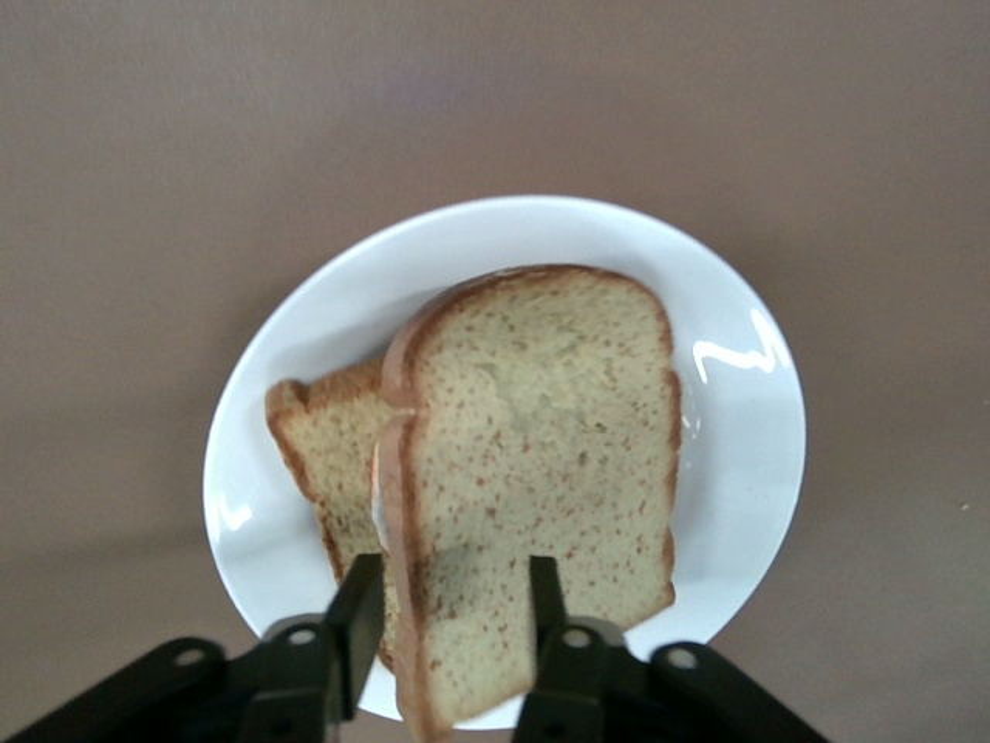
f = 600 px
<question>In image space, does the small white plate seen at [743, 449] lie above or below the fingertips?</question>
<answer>Above.</answer>
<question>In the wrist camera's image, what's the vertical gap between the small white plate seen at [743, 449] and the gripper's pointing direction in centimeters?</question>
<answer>2.0cm up.</answer>
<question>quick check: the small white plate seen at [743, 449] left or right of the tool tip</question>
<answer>Right.</answer>
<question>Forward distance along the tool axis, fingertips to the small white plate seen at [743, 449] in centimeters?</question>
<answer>7.8cm.</answer>
